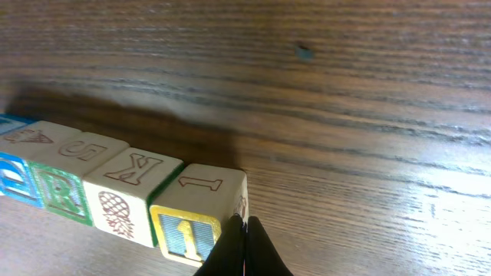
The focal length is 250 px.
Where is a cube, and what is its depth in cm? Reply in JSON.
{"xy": [195, 206], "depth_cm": 9.1}
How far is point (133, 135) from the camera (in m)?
0.123
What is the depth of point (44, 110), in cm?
13.5
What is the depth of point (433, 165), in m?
0.086
